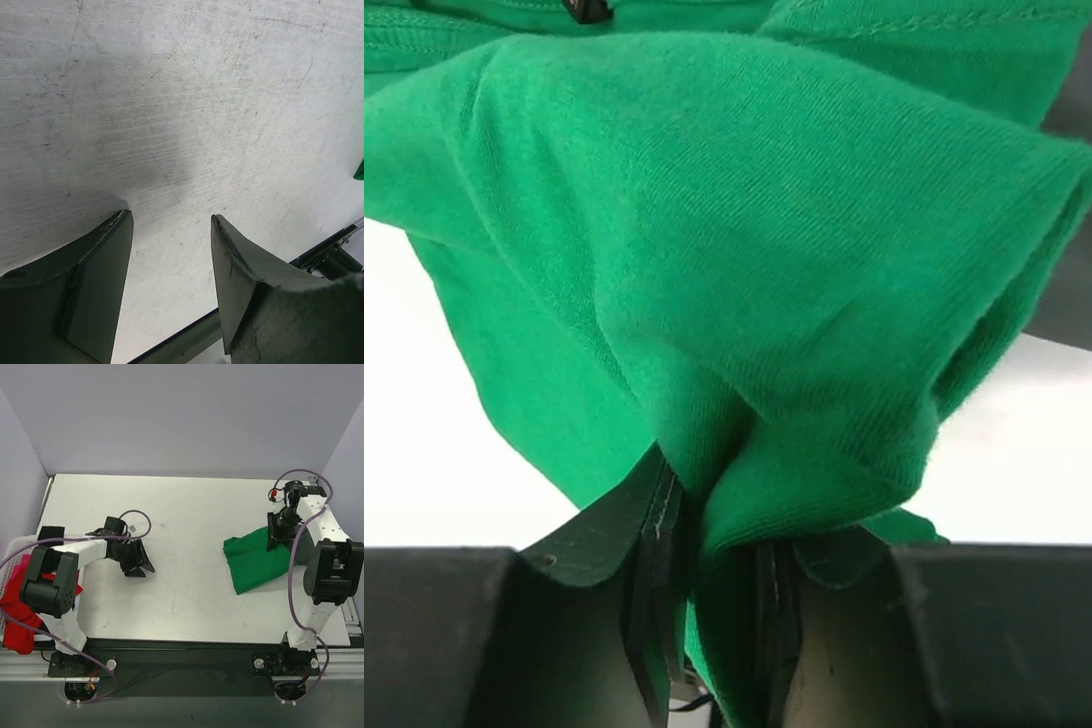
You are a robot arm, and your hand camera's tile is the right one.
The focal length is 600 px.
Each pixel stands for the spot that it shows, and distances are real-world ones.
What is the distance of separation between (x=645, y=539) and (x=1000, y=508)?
25.5 centimetres

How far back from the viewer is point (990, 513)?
0.291 m

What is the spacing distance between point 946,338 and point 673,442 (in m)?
0.044

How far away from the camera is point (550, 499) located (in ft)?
1.121

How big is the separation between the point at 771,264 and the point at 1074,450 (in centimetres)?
23.1

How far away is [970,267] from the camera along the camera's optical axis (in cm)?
7.4

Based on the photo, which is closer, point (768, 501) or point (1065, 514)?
point (768, 501)

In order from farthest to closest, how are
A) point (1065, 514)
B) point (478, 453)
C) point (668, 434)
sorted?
1. point (478, 453)
2. point (1065, 514)
3. point (668, 434)

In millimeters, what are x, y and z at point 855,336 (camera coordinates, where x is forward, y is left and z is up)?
(78, -16, 4)

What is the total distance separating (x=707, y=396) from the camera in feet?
0.301

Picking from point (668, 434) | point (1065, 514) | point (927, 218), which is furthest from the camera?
point (1065, 514)

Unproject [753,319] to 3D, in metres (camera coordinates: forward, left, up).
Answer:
(0.083, -0.003, 0.006)

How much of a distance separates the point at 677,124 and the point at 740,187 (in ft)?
0.049

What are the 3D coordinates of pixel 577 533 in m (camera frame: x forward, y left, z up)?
(0.082, 0.021, -0.023)

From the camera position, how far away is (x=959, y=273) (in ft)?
0.242

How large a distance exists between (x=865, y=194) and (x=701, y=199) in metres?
0.023

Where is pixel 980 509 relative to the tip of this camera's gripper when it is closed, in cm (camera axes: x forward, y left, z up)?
(14.1, -12.8, -5.3)

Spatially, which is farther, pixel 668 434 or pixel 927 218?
pixel 668 434

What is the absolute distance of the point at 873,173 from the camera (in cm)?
7.9

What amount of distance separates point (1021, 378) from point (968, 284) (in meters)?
0.183

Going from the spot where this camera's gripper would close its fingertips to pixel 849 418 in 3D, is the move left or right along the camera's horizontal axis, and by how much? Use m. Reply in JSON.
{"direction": "right", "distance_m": 0.022}

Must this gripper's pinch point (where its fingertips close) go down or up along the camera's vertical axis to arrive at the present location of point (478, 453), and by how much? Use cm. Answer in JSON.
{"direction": "down", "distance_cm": 3.0}

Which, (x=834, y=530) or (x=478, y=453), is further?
(x=478, y=453)

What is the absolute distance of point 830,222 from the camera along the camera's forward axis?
79 mm

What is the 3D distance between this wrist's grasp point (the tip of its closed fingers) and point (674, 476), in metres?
0.044

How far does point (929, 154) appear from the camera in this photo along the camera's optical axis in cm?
7.7

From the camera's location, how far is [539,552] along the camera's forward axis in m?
0.074
